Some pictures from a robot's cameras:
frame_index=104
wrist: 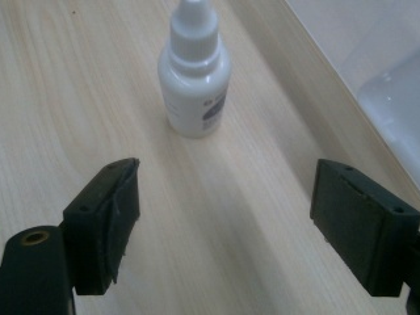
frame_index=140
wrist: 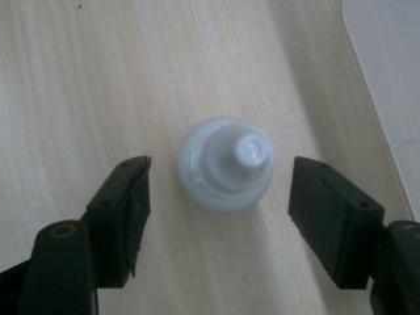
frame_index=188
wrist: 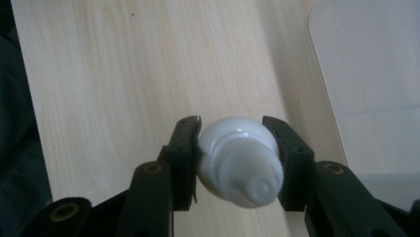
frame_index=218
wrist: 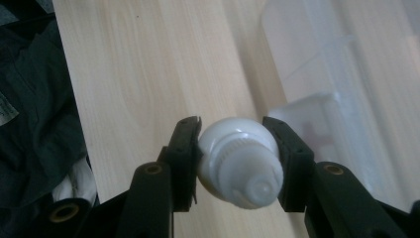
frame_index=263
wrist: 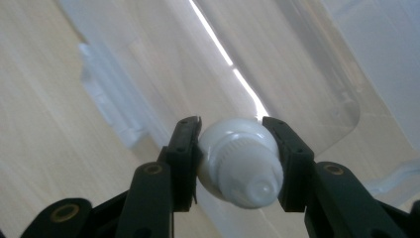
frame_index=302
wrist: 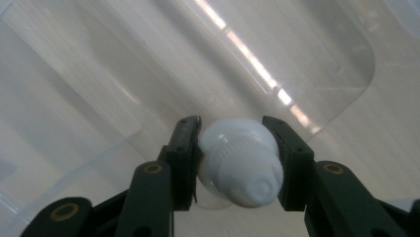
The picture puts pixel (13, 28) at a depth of 14.4 centimetres.
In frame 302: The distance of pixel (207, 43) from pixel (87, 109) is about 9.9 centimetres.
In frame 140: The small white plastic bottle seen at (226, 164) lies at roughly 13.2 centimetres from the camera.
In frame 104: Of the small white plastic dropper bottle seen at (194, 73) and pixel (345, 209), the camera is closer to pixel (345, 209).
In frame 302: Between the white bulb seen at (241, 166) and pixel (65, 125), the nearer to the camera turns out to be the white bulb seen at (241, 166).
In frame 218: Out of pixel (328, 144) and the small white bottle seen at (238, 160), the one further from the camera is pixel (328, 144).
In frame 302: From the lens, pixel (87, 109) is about 15.6 centimetres away.
